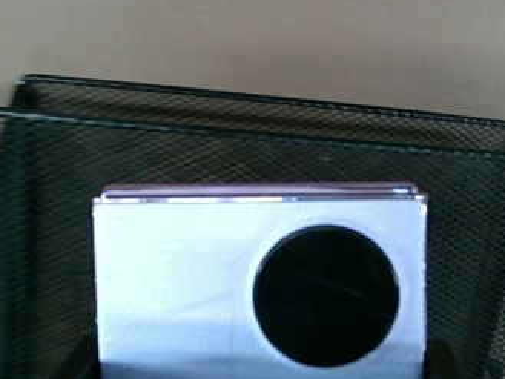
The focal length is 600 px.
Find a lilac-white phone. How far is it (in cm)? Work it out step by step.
Position in the image: (261, 364)
Edge pixels: (98, 348), (425, 345)
Apparent size = √((425 − 98)² + (348 − 345)²) = 327 px
True size ≈ 7.5 cm
Distance = focal length × true size / apparent size = 600 × 7.5 / 327 = 13.8 cm
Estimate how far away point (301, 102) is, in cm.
27.1
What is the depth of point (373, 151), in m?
0.28
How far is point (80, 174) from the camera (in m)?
0.27
